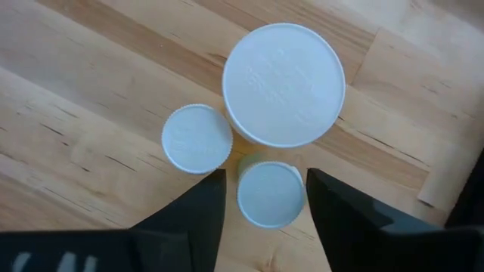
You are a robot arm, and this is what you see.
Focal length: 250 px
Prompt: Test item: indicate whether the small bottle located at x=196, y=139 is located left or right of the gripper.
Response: Confirmed: left.

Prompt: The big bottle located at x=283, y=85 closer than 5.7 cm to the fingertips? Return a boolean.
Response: true

